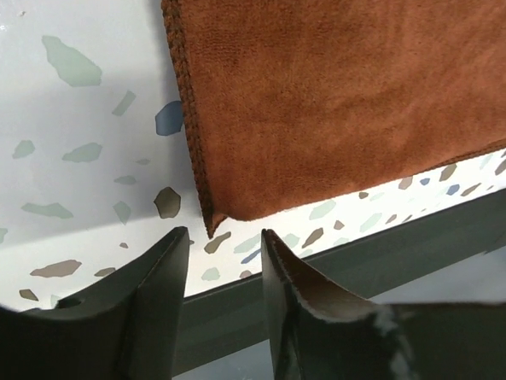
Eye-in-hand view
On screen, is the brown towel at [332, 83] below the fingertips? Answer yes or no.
no
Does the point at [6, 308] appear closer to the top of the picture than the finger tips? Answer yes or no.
no
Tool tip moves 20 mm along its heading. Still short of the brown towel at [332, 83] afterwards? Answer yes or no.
yes
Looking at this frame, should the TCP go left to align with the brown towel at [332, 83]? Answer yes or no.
no
